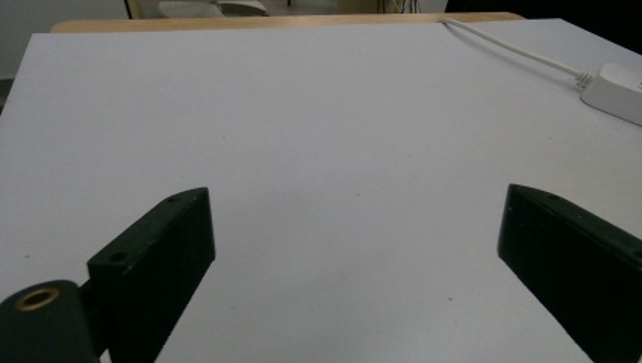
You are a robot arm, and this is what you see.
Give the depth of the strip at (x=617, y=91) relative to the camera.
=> 0.34 m.
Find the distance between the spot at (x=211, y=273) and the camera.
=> 0.18 m.
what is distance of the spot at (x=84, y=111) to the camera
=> 0.26 m.
